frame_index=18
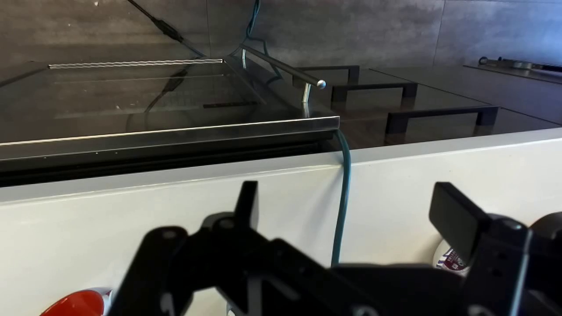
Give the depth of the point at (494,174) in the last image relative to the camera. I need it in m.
0.462 m

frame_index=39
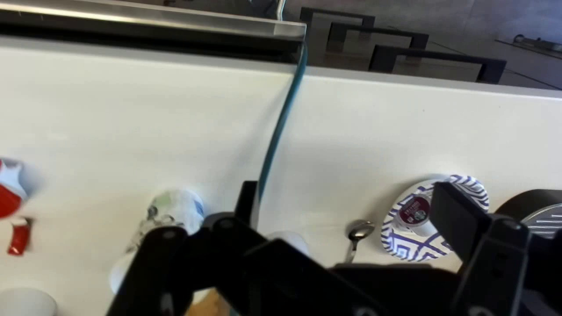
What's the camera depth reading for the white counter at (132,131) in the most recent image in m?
0.336 m

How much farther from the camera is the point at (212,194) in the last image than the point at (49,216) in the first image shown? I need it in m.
0.085 m

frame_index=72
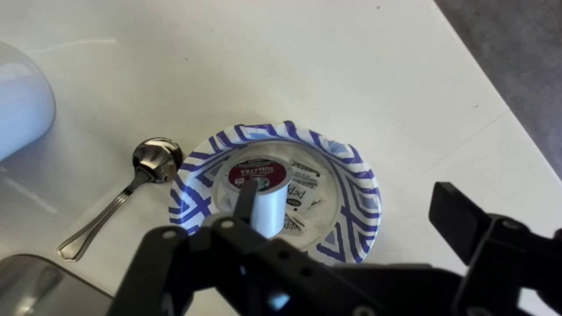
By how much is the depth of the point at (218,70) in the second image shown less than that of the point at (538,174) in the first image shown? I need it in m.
0.169 m

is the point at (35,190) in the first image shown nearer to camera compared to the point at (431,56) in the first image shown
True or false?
true

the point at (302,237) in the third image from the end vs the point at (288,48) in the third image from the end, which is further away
the point at (288,48) in the third image from the end

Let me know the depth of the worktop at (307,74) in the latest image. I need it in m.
0.223 m

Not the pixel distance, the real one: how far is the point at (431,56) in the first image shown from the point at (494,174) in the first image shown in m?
1.086 m

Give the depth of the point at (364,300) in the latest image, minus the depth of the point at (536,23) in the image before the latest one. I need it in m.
-1.217 m

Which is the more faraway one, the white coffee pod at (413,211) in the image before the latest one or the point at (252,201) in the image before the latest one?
the white coffee pod at (413,211) in the image before the latest one

